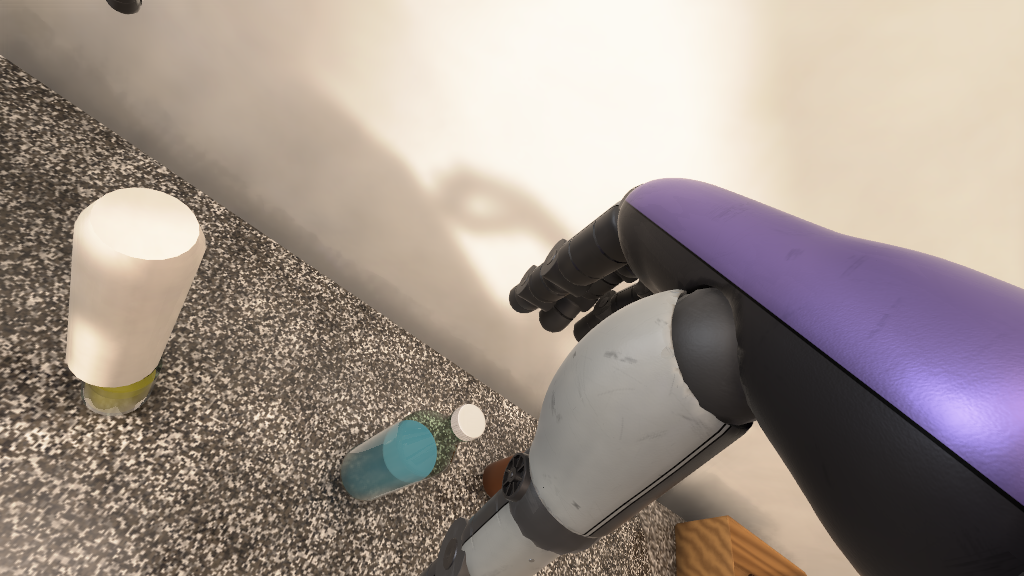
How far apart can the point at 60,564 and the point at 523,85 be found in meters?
0.785

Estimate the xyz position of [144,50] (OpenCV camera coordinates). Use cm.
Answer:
(-59.1, -38.2, 72.9)

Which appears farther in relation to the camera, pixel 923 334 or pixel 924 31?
pixel 924 31

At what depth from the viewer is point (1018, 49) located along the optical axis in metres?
0.497

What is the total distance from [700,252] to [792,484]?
1.319 m

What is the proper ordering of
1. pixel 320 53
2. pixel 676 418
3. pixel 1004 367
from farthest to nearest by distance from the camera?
1. pixel 320 53
2. pixel 676 418
3. pixel 1004 367

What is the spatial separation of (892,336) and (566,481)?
0.315 ft

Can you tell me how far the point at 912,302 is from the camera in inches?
3.31

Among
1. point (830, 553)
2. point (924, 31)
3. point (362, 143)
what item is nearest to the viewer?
point (924, 31)

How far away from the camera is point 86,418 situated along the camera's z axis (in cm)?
55.7

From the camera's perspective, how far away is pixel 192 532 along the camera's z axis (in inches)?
22.48

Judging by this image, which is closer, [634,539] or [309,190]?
[309,190]

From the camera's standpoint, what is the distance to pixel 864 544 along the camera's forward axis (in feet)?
0.268

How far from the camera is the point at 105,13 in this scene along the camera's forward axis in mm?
701

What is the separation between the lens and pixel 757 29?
0.535 meters

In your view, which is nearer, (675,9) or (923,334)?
(923,334)

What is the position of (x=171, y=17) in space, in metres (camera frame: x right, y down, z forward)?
(-0.512, -0.407, 0.682)

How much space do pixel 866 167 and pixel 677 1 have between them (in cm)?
34.2

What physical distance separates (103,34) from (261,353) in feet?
1.870

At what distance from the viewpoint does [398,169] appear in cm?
77.7

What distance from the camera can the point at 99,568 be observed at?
50.7 centimetres

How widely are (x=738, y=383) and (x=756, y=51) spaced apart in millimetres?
587

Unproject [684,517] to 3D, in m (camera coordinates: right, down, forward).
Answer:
(0.536, 0.712, 1.408)
